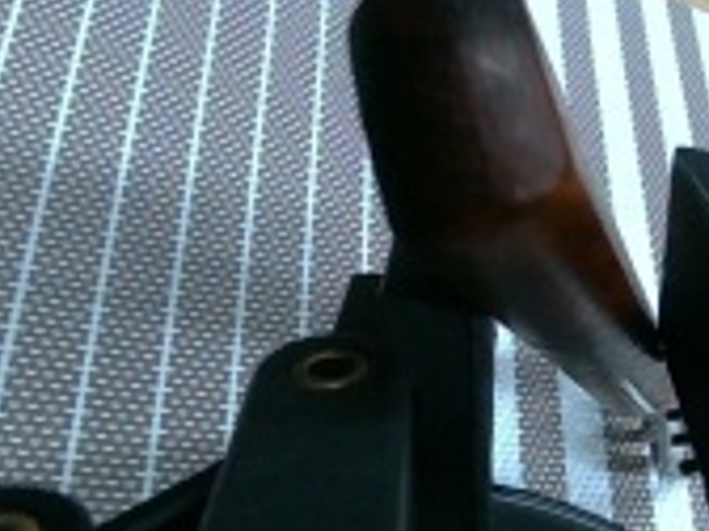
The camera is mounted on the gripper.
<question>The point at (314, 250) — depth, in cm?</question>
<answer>19.5 centimeters or so.</answer>
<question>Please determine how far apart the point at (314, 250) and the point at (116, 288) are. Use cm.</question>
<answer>approx 4.0 centimeters</answer>
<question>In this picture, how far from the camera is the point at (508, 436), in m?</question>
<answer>Close to 0.195 meters.</answer>
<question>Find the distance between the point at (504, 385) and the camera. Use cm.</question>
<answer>It's about 19.9 centimeters away.</answer>
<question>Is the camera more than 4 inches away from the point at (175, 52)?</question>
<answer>Yes</answer>
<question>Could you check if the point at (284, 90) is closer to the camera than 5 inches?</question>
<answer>No</answer>
